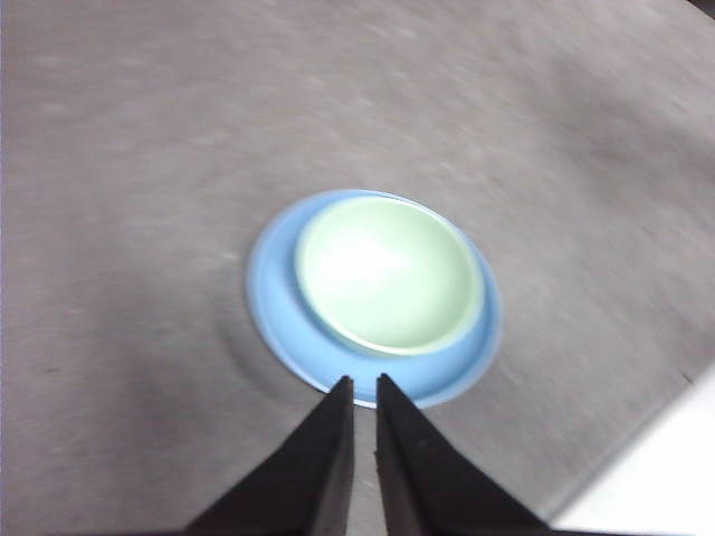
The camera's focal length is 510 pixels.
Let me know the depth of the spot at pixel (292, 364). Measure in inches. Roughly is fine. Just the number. 15
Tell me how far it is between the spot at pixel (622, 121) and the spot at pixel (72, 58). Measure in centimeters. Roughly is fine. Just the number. 64
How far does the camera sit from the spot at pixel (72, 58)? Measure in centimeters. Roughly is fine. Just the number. 53
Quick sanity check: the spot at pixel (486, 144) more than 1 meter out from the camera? no
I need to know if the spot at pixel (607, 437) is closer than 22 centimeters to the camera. no
